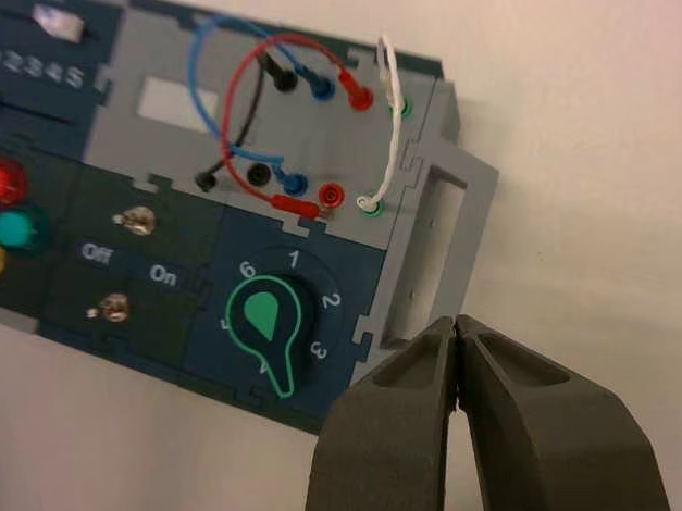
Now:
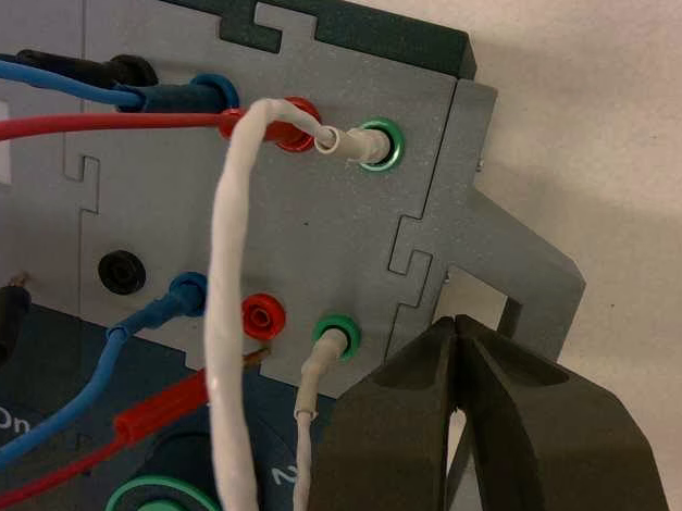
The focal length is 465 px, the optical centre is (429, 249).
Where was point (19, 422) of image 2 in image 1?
[169, 275]
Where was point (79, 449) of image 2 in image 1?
[203, 292]
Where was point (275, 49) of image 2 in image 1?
[355, 67]
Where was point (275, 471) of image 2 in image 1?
[324, 298]
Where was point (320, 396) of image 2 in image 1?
[358, 243]
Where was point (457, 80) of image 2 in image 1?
[436, 80]
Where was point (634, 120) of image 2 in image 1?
[540, 139]
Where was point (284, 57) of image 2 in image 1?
[359, 70]
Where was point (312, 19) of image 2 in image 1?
[373, 53]
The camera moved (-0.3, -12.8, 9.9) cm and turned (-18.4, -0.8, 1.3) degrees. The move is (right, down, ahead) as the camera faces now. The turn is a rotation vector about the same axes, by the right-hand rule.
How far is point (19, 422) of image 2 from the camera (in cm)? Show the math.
Same point in image 1: (169, 275)
Lens distortion: small
Without the rotation = (169, 275) rotated by (18.4, 0.8, -1.3) degrees = (168, 129)
Shift in y = 129 - 422 = -293 px
Pixels from centre = 129 - 249 = -120 px
Depth = (focal length * move down - pixels from centre * move ahead) / shift = (465 * (-12.8) - (-120) * 9.9) / (-293) = (-5952 - (-1188)) / (-293) = -4764 / (-293) = 16.3 cm
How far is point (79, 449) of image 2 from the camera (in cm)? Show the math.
Same point in image 1: (203, 292)
Lens distortion: small
Without the rotation = (203, 292) rotated by (18.4, 0.8, -1.3) degrees = (206, 146)
Shift in y = 146 - 449 = -303 px
Pixels from centre = 146 - 249 = -103 px
Depth = (focal length * move down - pixels from centre * move ahead) / shift = (465 * (-12.8) - (-103) * 9.9) / (-303) = (-5952 - (-1019.7)) / (-303) = -4932.3 / (-303) = 16.3 cm
